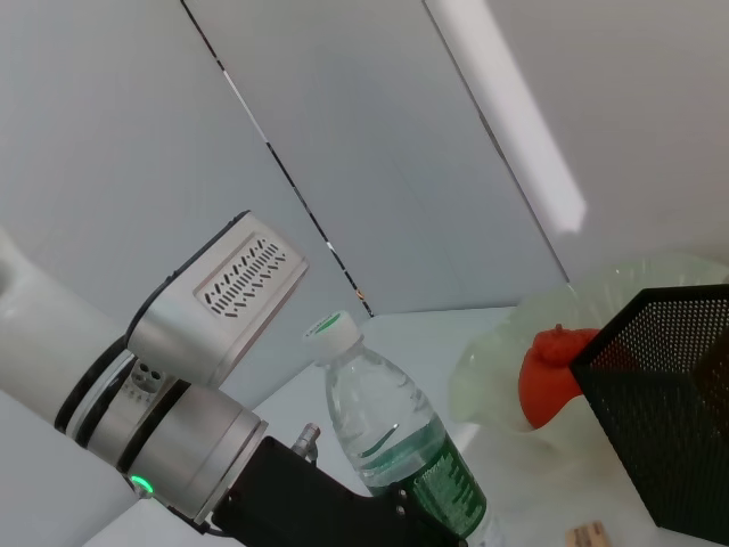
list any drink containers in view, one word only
bottle

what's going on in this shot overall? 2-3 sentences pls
A silver and white robot arm with a black gripper reaches in from the left over a white surface, next to a clear bottle with a white cap and green label. On the right there's a pale wavy-edged bowl with a red object in it, and a black mesh container in front. A small wooden-looking piece is partly visible at the bottom edge.

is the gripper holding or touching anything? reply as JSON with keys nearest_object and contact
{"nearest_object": "clear bottle with green label", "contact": "unclear"}

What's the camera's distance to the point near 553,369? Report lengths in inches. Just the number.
19.0

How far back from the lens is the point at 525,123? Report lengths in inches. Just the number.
24.3

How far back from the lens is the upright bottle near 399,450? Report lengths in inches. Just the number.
15.5

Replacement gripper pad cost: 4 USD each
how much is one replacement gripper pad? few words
4 USD each

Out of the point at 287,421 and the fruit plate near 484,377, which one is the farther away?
point at 287,421

